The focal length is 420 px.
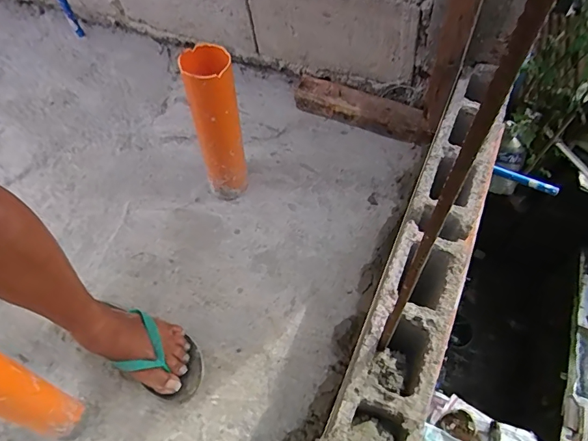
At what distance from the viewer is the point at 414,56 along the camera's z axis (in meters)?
0.893

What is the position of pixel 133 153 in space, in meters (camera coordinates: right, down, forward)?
(-0.379, -0.158, 1.011)

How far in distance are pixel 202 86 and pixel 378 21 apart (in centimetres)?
42.1

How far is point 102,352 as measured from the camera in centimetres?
68.9

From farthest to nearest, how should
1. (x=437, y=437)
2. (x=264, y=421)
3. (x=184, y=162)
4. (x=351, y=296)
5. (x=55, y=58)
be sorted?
(x=437, y=437), (x=55, y=58), (x=184, y=162), (x=351, y=296), (x=264, y=421)

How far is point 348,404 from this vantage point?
1.551 ft

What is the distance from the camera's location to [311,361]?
2.373ft

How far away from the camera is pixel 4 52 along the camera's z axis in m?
1.241

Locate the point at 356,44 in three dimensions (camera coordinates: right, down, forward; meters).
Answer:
(0.142, -0.395, 0.930)

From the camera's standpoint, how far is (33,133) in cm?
105.9

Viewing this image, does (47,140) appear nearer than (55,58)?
Yes

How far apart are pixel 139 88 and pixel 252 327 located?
0.738 m

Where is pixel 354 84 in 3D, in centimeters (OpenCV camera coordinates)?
(15.0, -33.7, 102.6)

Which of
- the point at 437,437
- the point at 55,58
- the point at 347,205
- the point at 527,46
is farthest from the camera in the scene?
the point at 437,437

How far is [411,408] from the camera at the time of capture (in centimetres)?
47.0

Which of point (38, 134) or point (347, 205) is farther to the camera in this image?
point (38, 134)

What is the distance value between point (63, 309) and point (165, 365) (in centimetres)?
17.8

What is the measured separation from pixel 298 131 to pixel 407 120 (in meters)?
0.259

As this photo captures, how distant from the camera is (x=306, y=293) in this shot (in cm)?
78.7

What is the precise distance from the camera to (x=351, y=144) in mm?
993

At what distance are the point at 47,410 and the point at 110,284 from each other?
287mm

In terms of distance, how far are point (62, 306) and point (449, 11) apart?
798mm

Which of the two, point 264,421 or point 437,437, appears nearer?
point 264,421
